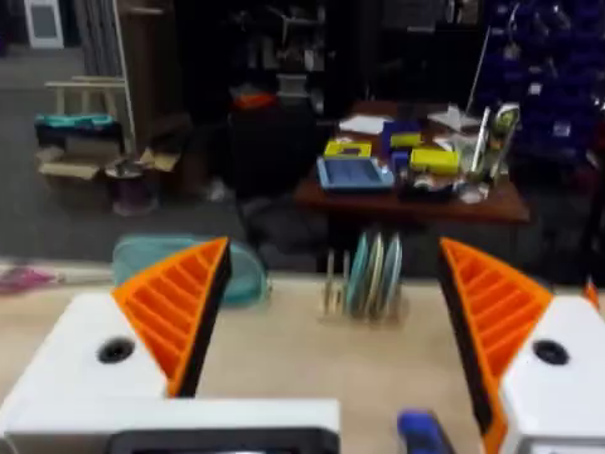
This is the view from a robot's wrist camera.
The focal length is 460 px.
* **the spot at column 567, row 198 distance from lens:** 3.375 m
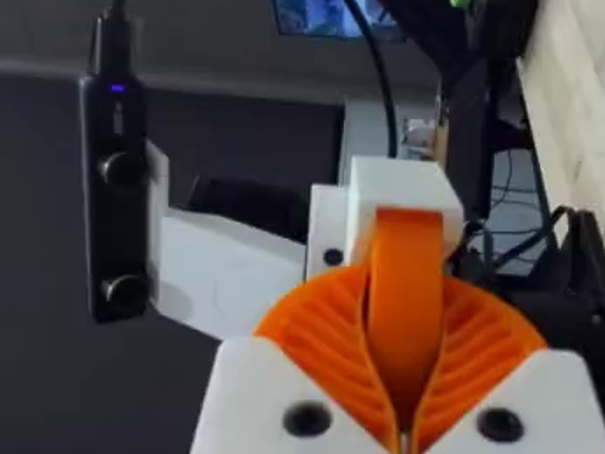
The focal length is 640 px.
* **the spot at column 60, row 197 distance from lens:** 2.862 m
